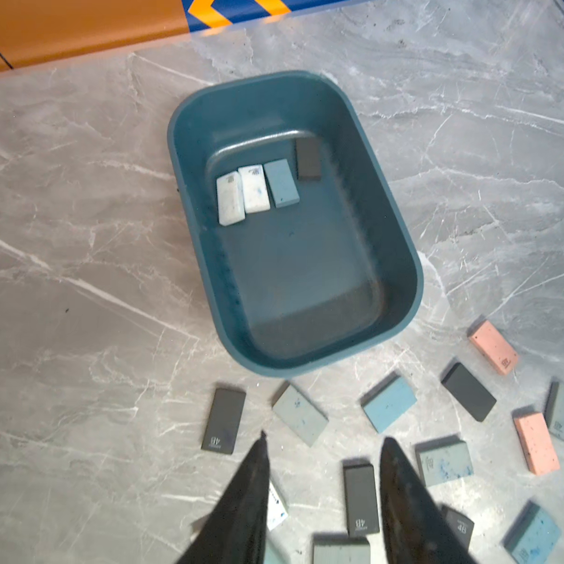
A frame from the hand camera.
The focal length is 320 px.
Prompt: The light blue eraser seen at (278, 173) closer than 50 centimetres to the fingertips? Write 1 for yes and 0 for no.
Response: 1

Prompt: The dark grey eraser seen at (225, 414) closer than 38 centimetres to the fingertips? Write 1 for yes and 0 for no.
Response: 1

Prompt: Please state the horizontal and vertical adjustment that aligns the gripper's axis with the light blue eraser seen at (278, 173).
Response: 4.9 centimetres left; 3.1 centimetres up

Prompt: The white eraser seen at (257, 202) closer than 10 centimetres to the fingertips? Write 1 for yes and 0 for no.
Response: 0

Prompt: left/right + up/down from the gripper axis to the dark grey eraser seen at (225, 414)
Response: 8.3 centimetres left; 12.4 centimetres down

